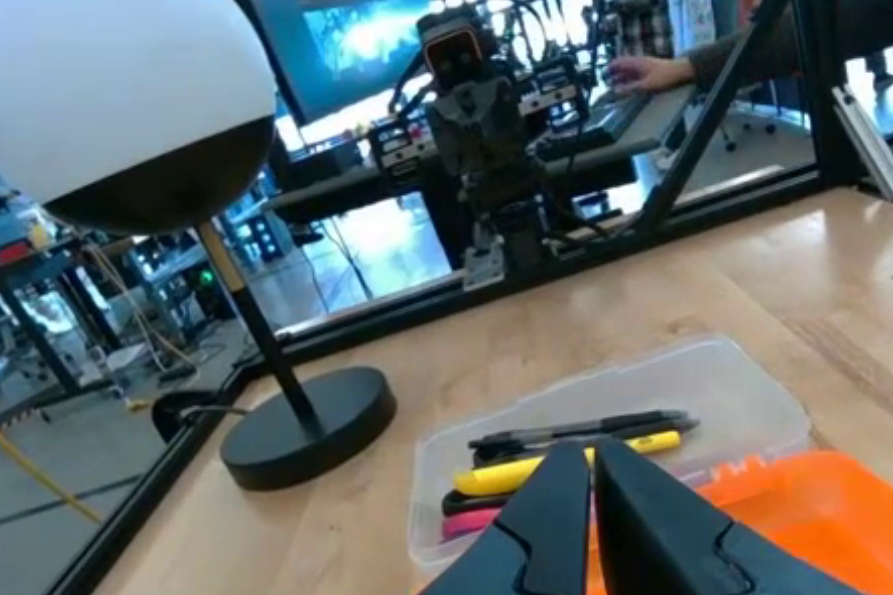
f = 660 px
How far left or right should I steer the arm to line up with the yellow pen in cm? 3.1 centimeters to the left, roughly.
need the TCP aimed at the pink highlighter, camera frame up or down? It has to go down to point at the pink highlighter.
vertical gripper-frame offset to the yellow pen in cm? Just 14.7 centimeters down.
